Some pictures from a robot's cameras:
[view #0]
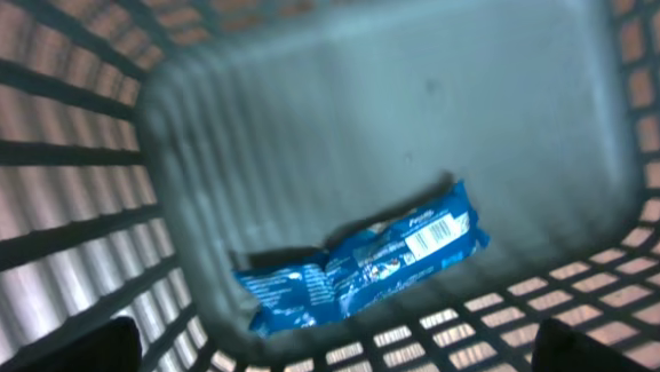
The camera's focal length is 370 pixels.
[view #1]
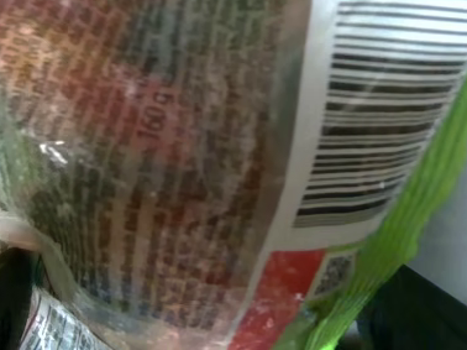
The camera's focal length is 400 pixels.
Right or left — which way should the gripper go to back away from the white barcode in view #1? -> Left
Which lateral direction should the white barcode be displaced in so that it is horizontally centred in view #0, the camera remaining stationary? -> Left
